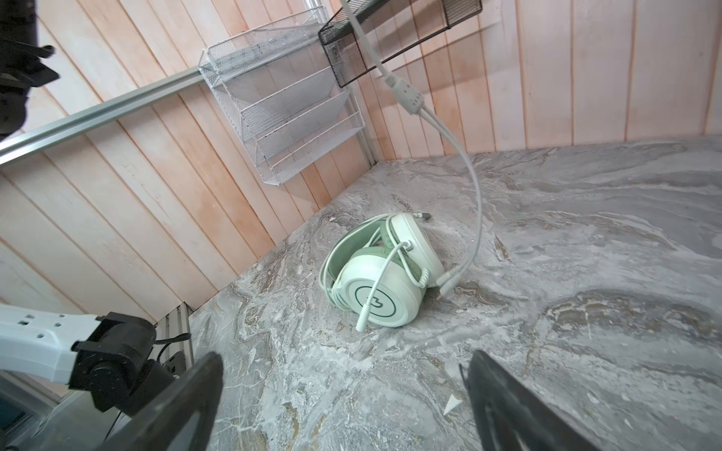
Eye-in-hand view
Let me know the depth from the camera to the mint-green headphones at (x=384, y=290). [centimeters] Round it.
28 cm
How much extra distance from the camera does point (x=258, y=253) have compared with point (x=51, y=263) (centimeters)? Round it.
24 cm
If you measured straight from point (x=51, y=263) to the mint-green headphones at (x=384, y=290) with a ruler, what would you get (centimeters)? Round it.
71 cm
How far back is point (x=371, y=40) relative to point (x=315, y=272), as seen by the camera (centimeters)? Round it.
20 cm
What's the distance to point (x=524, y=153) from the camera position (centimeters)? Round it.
51 cm
